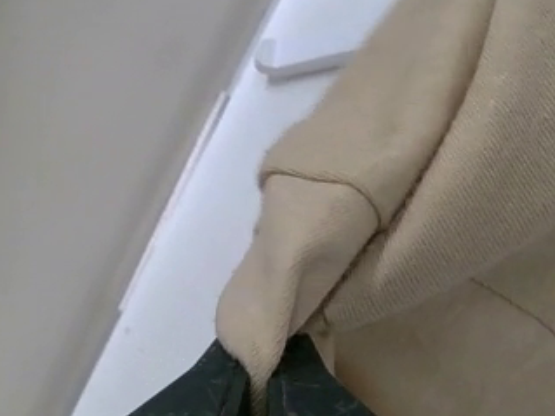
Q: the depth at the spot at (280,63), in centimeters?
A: Somewhere near 62 cm.
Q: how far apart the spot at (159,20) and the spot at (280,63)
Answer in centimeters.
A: About 12 cm, straight-line.
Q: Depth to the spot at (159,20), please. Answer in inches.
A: About 25 in from the camera.
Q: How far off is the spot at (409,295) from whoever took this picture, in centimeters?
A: Roughly 12 cm.
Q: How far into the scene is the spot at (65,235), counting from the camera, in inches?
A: Its depth is about 25 in.
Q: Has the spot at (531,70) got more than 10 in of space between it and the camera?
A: no
